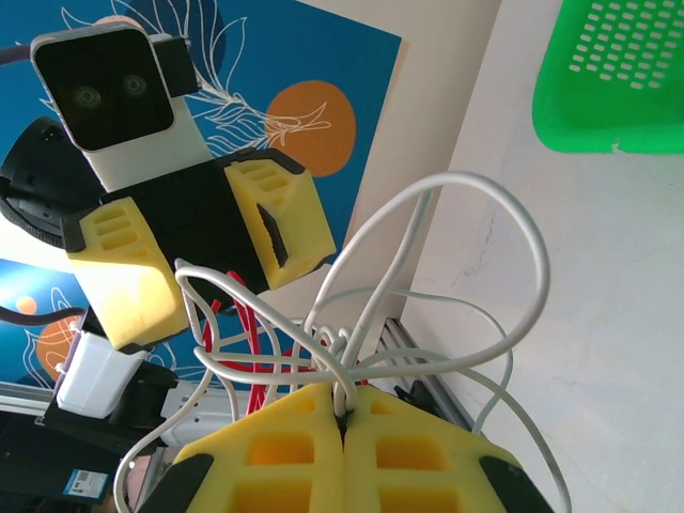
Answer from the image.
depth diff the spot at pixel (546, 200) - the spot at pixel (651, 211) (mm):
124
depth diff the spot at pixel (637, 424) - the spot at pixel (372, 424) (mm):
212
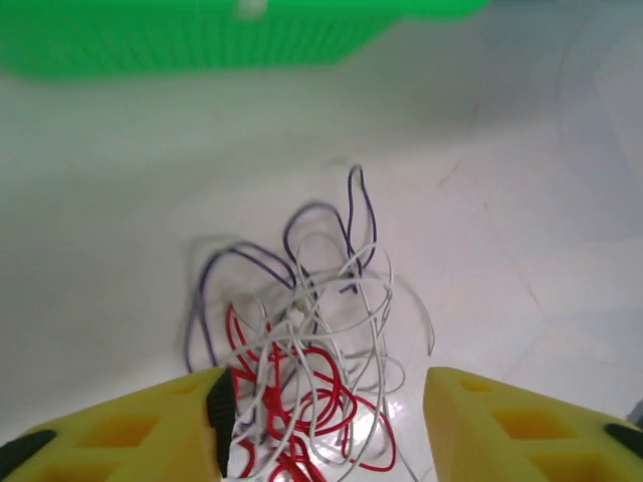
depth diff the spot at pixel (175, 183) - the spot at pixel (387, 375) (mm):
-30
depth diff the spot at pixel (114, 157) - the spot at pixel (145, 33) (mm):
36
